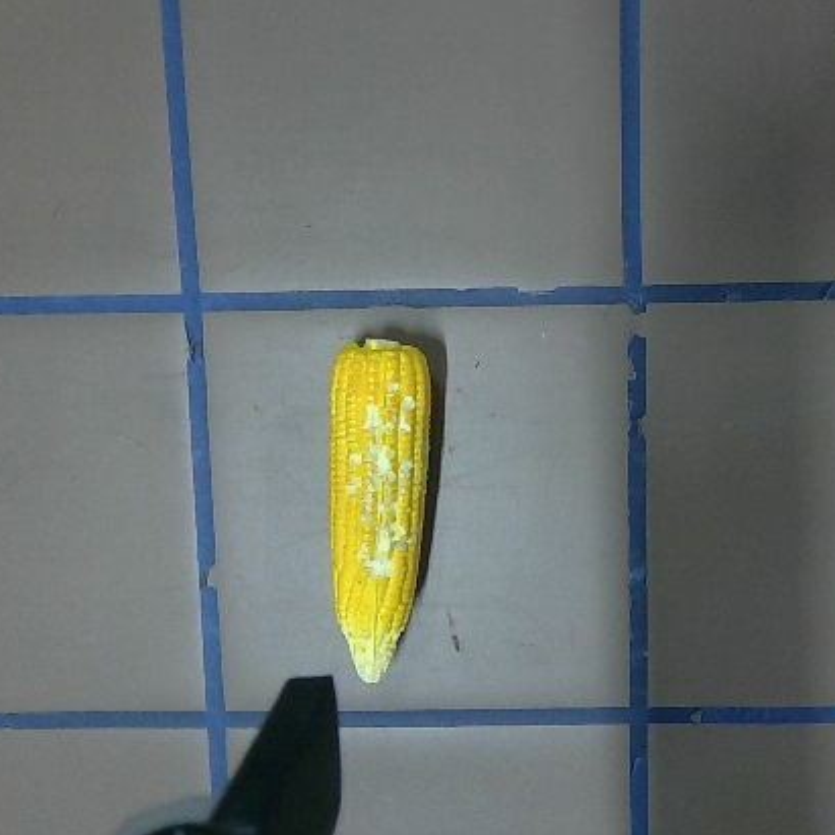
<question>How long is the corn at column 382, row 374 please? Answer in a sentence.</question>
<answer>At full length, the corn at column 382, row 374 measures close to 18.5 cm.</answer>
